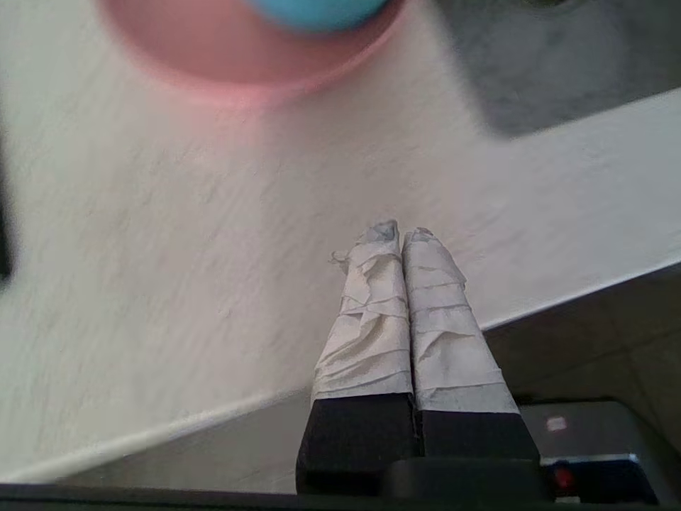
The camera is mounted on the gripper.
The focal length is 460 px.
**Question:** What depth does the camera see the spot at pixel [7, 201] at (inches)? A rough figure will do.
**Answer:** 11 inches

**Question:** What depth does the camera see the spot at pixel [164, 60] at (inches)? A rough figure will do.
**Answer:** 11 inches

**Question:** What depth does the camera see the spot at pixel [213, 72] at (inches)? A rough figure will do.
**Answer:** 11 inches

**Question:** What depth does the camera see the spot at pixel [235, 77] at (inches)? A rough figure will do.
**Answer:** 11 inches

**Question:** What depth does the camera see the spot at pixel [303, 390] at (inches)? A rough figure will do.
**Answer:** 10 inches

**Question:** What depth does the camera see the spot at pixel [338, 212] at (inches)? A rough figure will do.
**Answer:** 11 inches

